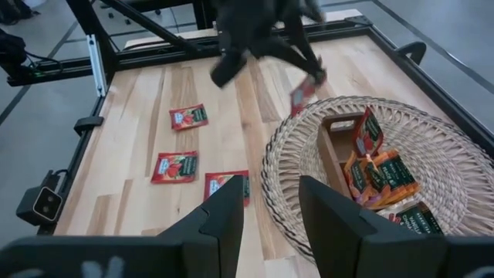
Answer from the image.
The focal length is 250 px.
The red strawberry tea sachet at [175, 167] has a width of 7.6 cm.
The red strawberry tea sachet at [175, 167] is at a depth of 45.0 cm.
